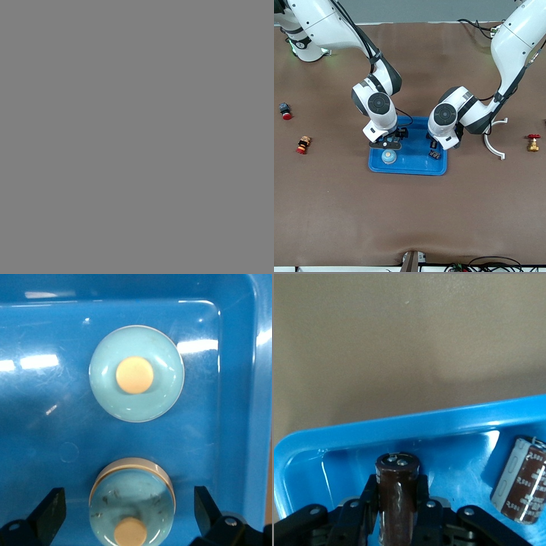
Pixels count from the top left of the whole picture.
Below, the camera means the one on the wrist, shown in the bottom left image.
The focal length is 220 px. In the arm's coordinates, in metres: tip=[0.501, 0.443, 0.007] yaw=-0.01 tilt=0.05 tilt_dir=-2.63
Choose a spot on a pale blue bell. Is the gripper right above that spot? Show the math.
Pale blue bell: at (133, 503)
Going straight down, the gripper lands at: (129, 490)
Offset right in the picture ≈ 0.005 m
Offset up in the picture ≈ 0.007 m (measured parallel to the ground, though from here the point appears below the landing spot)
Picture right, in the arm's axes = (cos(yaw), sin(yaw)) = (cos(-0.01), sin(-0.01)) = (1.000, -0.010)
Picture up, in the arm's axes = (-sin(yaw), cos(yaw)) = (0.010, 1.000)
Move = offset right × picture right + offset up × picture up = 0.005 × (1.000, -0.010) + 0.007 × (0.010, 1.000) = (0.005, 0.007) m
New position = tip + move = (0.501, 0.443) + (0.005, 0.007) = (0.506, 0.450) m
Length of the move = √(0.005² + 0.007²) = 0.009 m
Lined up (within 0.02 m)? 0.009 < 0.02, so yes
